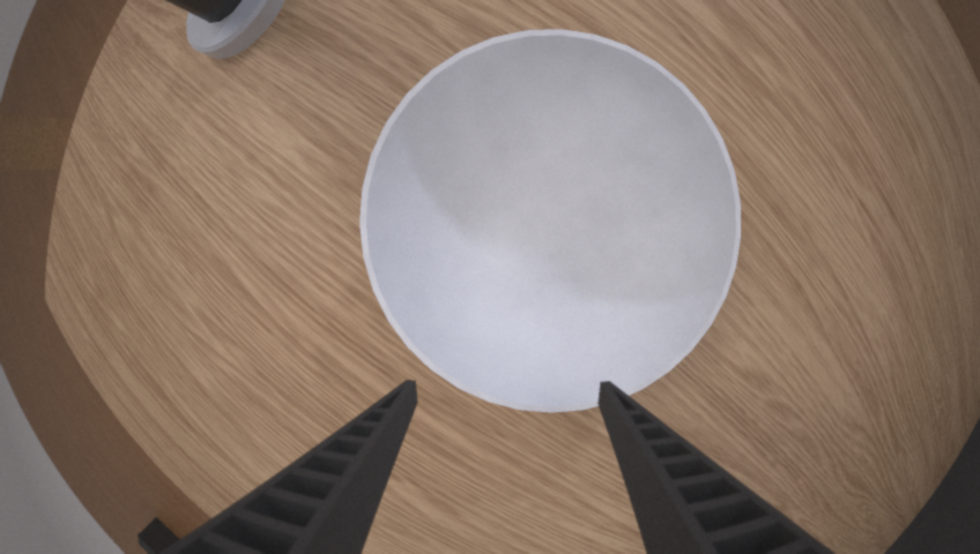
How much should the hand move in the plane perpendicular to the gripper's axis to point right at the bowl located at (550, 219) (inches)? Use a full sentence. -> In its own frame, the gripper should go toward the bowl by 0.9 inches right and 2.0 inches up.
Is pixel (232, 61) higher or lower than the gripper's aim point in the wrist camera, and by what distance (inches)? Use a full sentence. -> Relative to where the jaws point in the wrist view, pixel (232, 61) is 6.8 inches up.
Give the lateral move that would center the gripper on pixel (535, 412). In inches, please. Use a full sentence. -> Measured sideways from the fingers, the position of pixel (535, 412) is 0.7 inches right.
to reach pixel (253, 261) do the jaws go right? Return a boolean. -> false
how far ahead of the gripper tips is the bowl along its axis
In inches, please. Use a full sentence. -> For the fingertips to be even with the bowl, the arm must advance 3.7 inches.
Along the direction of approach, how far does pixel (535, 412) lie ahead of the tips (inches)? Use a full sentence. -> Moving straight along its axis, the tool tip reaches the level of pixel (535, 412) after 3.9 inches.
